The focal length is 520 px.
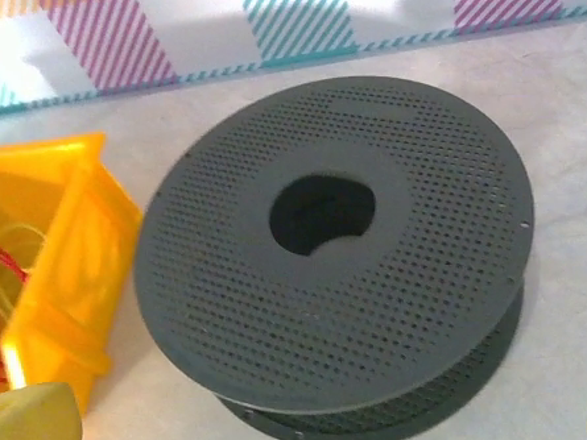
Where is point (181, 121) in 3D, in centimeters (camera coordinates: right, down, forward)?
(-9.4, -8.3, 44.3)

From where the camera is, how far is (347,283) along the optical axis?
8.99 inches

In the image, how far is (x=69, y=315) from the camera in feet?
0.922

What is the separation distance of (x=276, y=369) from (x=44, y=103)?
45.3 centimetres

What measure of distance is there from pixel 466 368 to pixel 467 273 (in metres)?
0.060

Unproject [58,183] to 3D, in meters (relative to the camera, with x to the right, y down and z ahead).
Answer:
(-0.156, -0.024, 0.354)

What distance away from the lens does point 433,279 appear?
219 millimetres

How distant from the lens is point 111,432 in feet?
0.951

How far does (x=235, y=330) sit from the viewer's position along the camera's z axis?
0.230m

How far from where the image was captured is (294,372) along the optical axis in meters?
0.211

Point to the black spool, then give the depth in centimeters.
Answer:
(438,253), 22.5 centimeters

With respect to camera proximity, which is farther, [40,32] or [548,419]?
[40,32]

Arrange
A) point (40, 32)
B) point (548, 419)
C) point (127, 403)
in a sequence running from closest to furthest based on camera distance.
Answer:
1. point (548, 419)
2. point (127, 403)
3. point (40, 32)

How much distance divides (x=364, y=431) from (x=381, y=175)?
0.126m

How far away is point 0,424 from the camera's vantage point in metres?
0.078

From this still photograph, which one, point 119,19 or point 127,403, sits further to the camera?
point 119,19

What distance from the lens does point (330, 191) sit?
281 millimetres

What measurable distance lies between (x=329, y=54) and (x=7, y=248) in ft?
0.999
